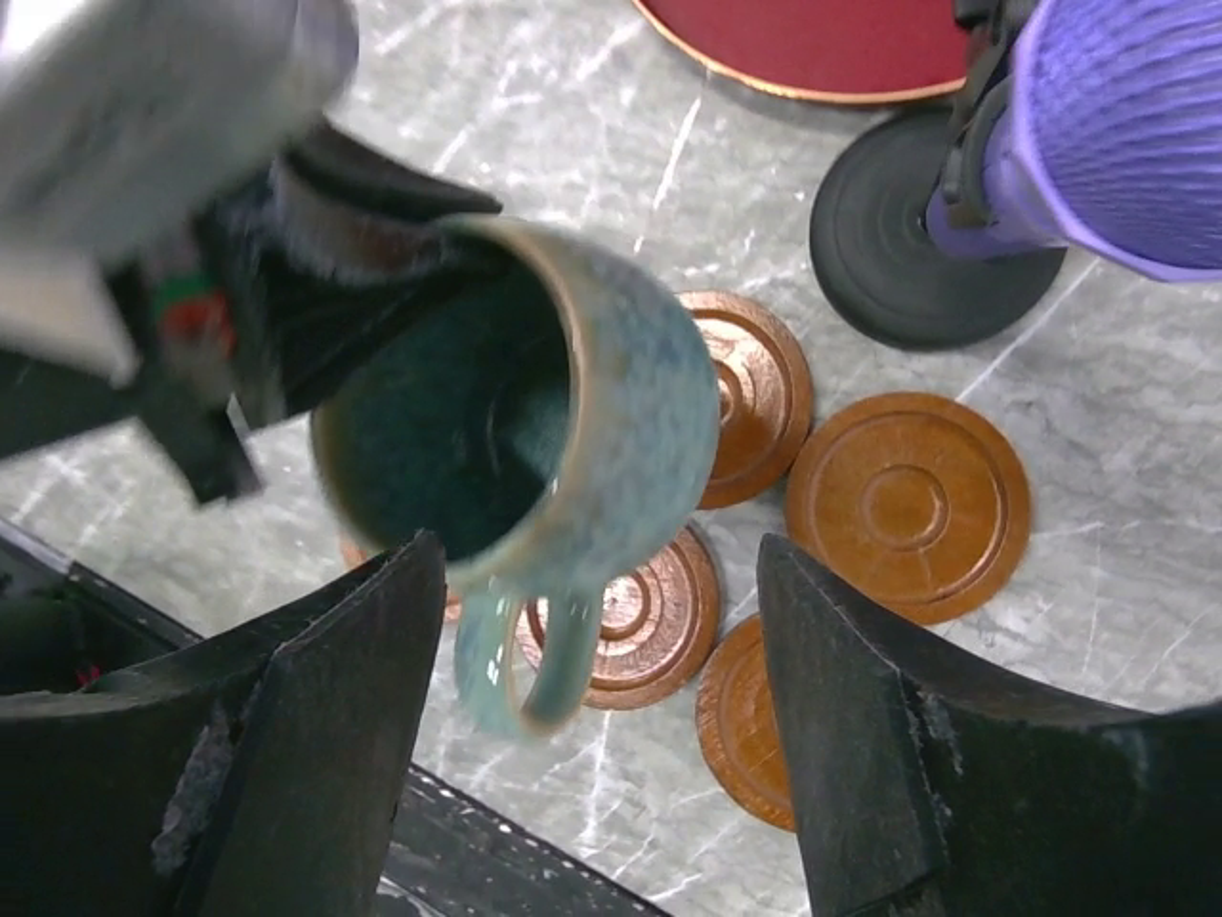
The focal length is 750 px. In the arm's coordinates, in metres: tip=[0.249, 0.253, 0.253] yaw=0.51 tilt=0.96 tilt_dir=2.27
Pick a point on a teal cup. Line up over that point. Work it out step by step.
Teal cup: pixel (537, 425)
Going straight down, the gripper lands at: (661, 534)
Gap right in the picture ≈ -0.049 m
Gap up in the picture ≈ 0.034 m
Picture right, in the arm's axes = (cos(yaw), sin(yaw)) = (cos(0.51), sin(0.51)) = (0.873, 0.488)
Picture up, in the arm's axes = (-sin(yaw), cos(yaw)) = (-0.488, 0.873)
Move = gap right × picture right + gap up × picture up = -0.049 × (0.873, 0.488) + 0.034 × (-0.488, 0.873) = (-0.059, 0.006) m
Target = tip + move = (0.249, 0.253) + (-0.059, 0.006) = (0.190, 0.259) m
Distance to move = √((-0.059)² + 0.006²) = 0.059 m
Lined up before moving (within 0.02 m)? 0.059 ≥ 0.02, so no
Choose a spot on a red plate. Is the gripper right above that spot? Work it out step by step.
Red plate: pixel (846, 52)
Going straight down, the gripper lands at: (661, 534)
Gap right in the picture ≈ 0.054 m
Gap up in the picture ≈ 0.228 m
Picture right, in the arm's axes = (cos(yaw), sin(yaw)) = (cos(0.51), sin(0.51)) = (0.873, 0.488)
Picture up, in the arm's axes = (-sin(yaw), cos(yaw)) = (-0.488, 0.873)
Move = gap right × picture right + gap up × picture up = 0.054 × (0.873, 0.488) + 0.228 × (-0.488, 0.873) = (-0.064, 0.225) m
Target = tip + move = (0.249, 0.253) + (-0.064, 0.225) = (0.185, 0.478) m
Distance to move = √((-0.064)² + 0.225²) = 0.234 m
Lined up (within 0.02 m)? 0.234 ≥ 0.02, so no
